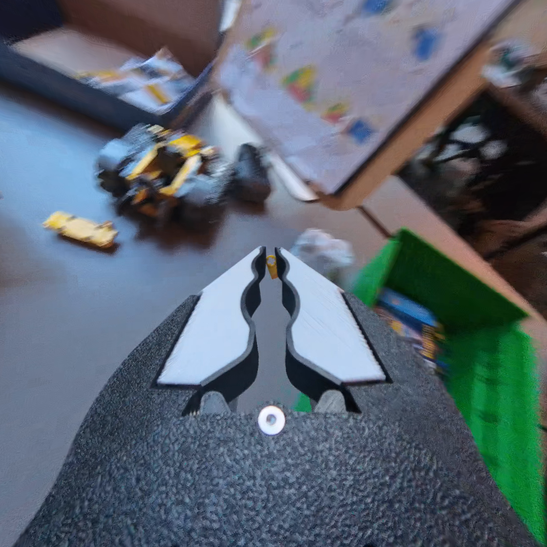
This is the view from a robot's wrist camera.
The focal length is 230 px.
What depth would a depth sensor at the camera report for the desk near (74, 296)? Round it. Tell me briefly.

Estimated at 26 centimeters.

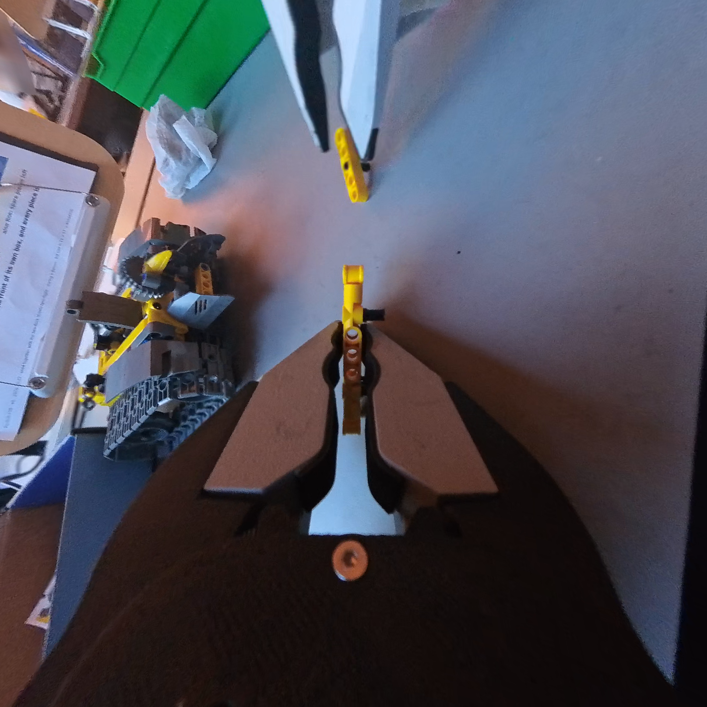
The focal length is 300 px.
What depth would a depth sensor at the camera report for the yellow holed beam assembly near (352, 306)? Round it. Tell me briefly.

Estimated at 12 centimeters.

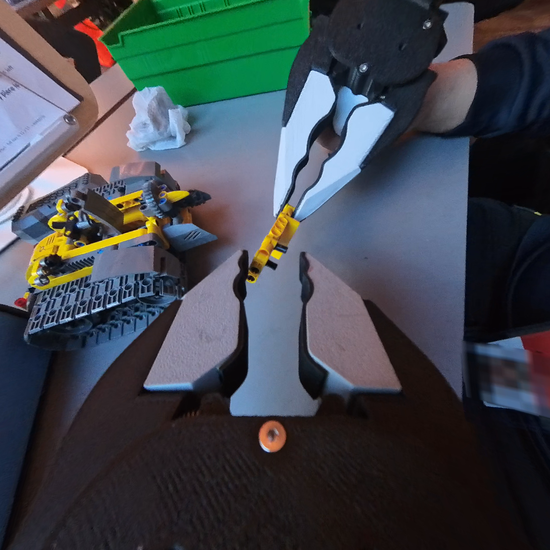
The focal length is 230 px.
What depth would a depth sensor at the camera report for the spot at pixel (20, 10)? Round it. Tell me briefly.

Estimated at 107 centimeters.

